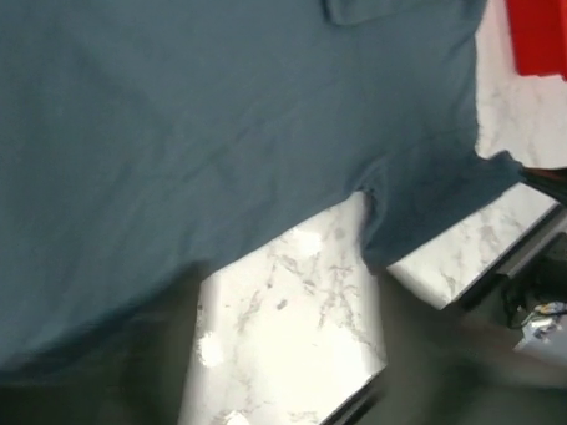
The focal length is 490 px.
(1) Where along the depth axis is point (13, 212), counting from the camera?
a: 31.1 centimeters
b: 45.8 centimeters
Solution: a: 31.1 centimeters
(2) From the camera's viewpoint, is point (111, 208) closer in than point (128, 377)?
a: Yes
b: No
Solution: b: No
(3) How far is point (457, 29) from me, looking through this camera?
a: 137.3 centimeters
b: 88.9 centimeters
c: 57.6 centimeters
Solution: c: 57.6 centimeters
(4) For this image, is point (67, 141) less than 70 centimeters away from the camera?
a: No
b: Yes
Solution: b: Yes
